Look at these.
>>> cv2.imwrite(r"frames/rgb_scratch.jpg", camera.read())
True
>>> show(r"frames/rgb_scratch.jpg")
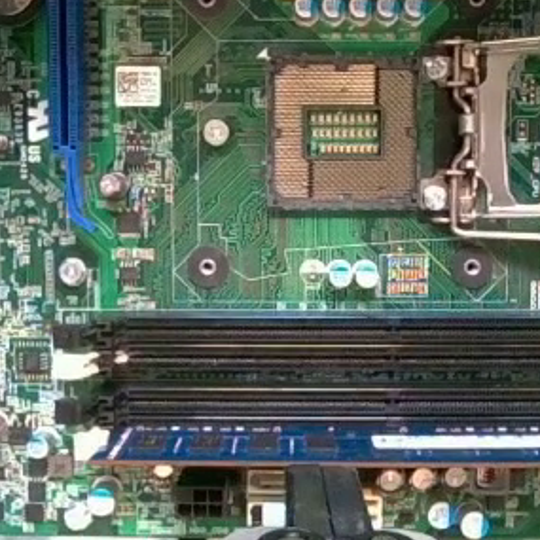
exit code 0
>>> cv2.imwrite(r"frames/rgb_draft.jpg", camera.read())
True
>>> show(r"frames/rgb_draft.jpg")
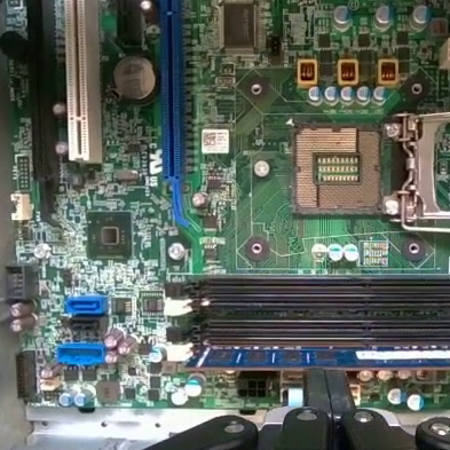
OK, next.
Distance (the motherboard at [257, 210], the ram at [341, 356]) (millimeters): 78
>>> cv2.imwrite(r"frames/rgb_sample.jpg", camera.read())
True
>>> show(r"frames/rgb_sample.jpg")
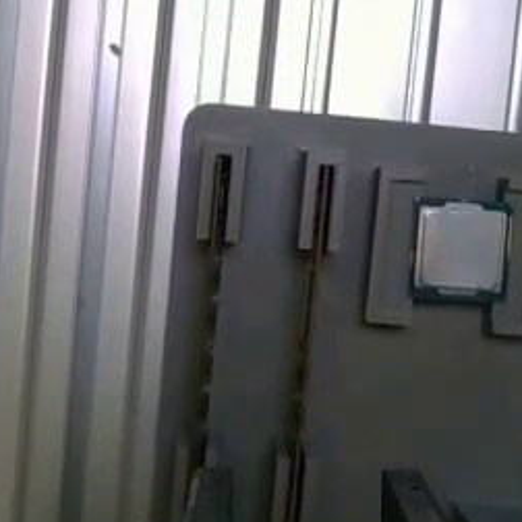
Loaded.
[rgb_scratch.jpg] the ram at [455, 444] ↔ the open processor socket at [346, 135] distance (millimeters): 88
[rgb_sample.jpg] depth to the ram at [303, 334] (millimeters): 302
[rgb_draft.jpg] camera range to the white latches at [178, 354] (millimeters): 204
